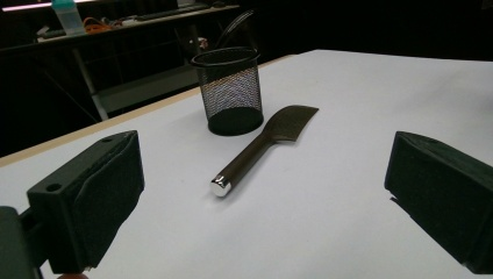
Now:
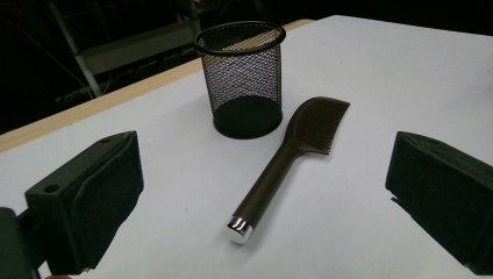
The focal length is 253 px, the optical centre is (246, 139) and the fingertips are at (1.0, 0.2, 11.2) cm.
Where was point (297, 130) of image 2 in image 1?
[272, 126]
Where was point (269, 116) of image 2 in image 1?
[252, 119]
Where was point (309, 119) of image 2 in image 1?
[284, 119]
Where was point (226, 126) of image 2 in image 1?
[217, 127]
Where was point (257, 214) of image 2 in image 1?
[235, 176]
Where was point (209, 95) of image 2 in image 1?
[205, 108]
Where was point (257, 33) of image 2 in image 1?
[241, 56]
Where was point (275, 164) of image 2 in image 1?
[252, 145]
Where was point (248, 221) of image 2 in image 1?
[228, 178]
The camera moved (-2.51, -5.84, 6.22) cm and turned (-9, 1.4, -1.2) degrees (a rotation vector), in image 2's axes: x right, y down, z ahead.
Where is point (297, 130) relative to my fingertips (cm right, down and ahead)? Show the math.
Match in image 1: (272, 126)
Lens distortion: small
Without the rotation = (272, 126) rotated by (9, -1.4, 1.2) degrees = (267, 86)
Parallax in y = 86 − 130 = -44 px
Pixels from centre = 86 − 139 = -53 px
Depth = (focal length × move down − pixels from centre × move ahead) / parallax = (253 × (-5.84) − (-53) × 6.22) / (-44) = (-1477.52 − (-329.66)) / (-44) = -1147.86 / (-44) = 26.1 cm
Right of the camera = (x − centre x) × depth / focal length = (297 − 246) × 26.1 / 253 = 5.3 cm
Down from the camera = (y − centre y) × depth / focal length = (130 − 139) × 26.1 / 253 = -0.9 cm
Offset = (right, down, depth) − fingertips = (5.3, -0.9, 26.1) − (1.0, 0.2, 11.2) = (4.3, -1.1, 14.9) cm
Is that point where the fingertips would close? no
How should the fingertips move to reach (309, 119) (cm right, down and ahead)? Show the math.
Match in image 1: (284, 119)
Lens distortion: small
Without the rotation = (284, 119) rotated by (9, -1.4, 1.2) degrees = (279, 79)
Parallax in y = 79 − 119 = -40 px
Pixels from centre = 79 − 139 = -60 px
Depth = (focal length × move down − pixels from centre × move ahead) / parallax = (253 × (-5.84) − (-60) × 6.22) / (-40) = (-1477.52 − (-373.2)) / (-40) = -1104.32 / (-40) = 27.6 cm
Right of the camera = (x − centre x) × depth / focal length = (309 − 246) × 27.6 / 253 = 6.9 cm
Down from the camera = (y − centre y) × depth / focal length = (119 − 139) × 27.6 / 253 = -2.2 cm
Offset = (right, down, depth) − fingertips = (6.9, -2.2, 27.6) − (1.0, 0.2, 11.2) = (5.9, -2.4, 16.4) cm
Is that point where the fingertips would close? no
